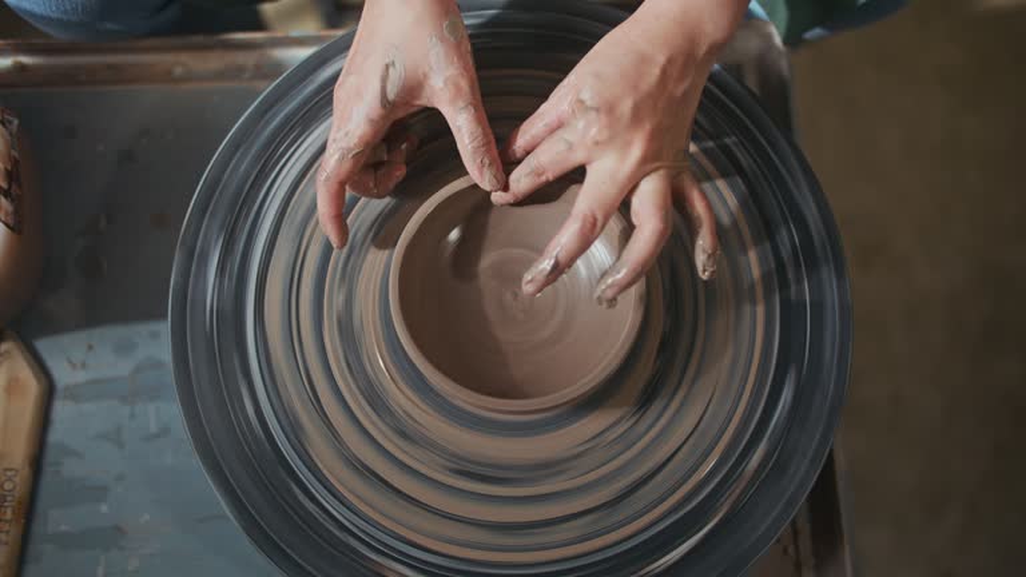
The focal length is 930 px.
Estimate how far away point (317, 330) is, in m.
0.482
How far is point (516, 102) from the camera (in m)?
0.503
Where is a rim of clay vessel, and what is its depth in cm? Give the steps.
Location: (501, 401)
Endpoints: (389, 273), (621, 361)
Apparent size = √((621 − 389)² + (361 − 273)²) = 248 px
True size ≈ 12.2 cm
Depth = focal length × true size ÷ apparent size = 930 × 12.2 ÷ 248 = 45.8 cm
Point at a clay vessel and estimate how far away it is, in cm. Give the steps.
Location: (493, 307)
Endpoints: (400, 241), (619, 363)
Apparent size = √((619 − 400)² + (363 − 241)²) = 251 px
True size ≈ 13.6 cm
Depth = focal length × true size ÷ apparent size = 930 × 13.6 ÷ 251 = 50.4 cm
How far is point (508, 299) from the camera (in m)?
0.507
